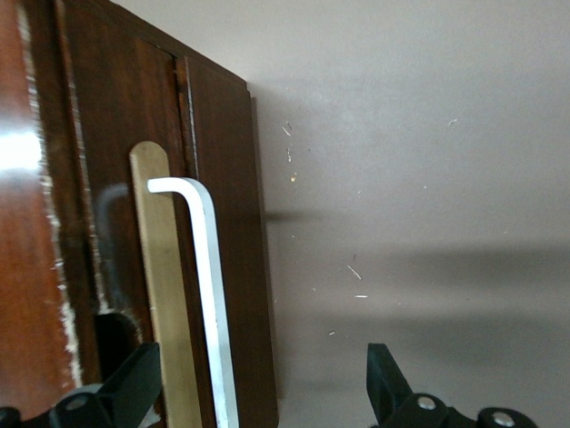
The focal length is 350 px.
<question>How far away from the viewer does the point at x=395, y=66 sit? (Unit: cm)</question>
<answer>28.6</answer>
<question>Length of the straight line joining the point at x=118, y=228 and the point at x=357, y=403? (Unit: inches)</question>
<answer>11.1</answer>
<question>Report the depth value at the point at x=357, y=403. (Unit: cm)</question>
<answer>33.1</answer>
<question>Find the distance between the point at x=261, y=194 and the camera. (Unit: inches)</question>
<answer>13.3</answer>
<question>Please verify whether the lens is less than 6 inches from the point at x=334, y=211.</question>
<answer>no</answer>
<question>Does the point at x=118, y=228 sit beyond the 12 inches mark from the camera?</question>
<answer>no</answer>
